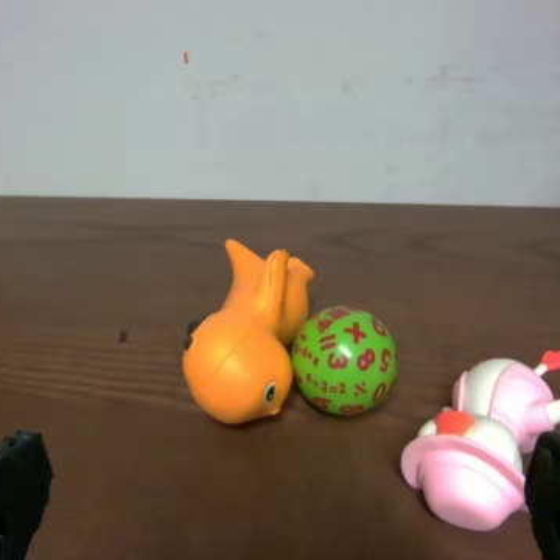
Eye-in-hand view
If a visual-servo error is the green ball's pixel position minus the pink-and-white toy at x=459, y=461's, does the x part of that error point right or left?
[A] right
[B] left
Answer:
[B] left
If a tape measure were stretched from the green ball to the pink-and-white toy at x=459, y=461, which way would it unroll in the image, right or left?
[A] right
[B] left
Answer:
[A] right
If this picture were rotated 90 degrees counterclockwise, which of the pink-and-white toy at x=459, y=461 or the green ball would be further left?
[A] the green ball
[B] the pink-and-white toy
Answer:
[A] the green ball
